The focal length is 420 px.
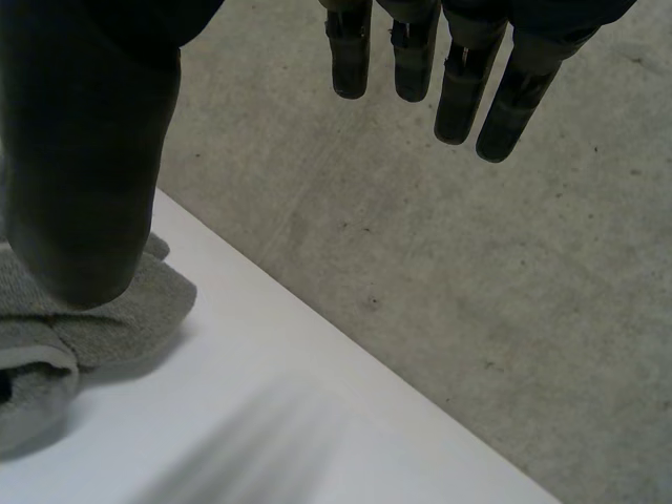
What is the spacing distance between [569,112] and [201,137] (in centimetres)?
60.5

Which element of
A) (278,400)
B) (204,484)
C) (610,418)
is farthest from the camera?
(610,418)

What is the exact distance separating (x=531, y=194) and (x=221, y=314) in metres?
0.47

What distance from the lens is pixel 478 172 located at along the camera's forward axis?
0.62m

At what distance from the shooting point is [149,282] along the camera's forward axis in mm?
349

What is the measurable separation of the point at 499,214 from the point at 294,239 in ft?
1.09

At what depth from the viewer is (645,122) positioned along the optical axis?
54.4cm

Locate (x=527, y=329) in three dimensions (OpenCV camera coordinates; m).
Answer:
(0.291, 0.120, 0.613)

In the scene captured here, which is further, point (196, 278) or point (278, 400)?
point (196, 278)

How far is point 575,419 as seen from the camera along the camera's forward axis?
23.72 inches

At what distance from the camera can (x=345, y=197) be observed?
2.248 ft

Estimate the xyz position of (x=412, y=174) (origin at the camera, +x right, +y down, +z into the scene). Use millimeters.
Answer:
(125, -115, 647)

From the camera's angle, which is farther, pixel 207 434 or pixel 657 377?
pixel 657 377

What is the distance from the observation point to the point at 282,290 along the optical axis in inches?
28.19

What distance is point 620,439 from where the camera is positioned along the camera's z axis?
0.59 meters

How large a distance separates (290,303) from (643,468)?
565 mm

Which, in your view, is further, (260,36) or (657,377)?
(260,36)

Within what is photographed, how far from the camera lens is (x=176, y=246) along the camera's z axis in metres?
0.65

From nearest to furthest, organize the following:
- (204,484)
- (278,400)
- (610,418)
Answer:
(204,484) → (278,400) → (610,418)

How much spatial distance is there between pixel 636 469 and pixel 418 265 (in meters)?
0.42

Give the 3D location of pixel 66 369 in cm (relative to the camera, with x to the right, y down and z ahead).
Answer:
(-19.6, 8.9, 30.2)

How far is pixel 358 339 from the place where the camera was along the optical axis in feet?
2.29

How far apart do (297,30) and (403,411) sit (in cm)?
62.7
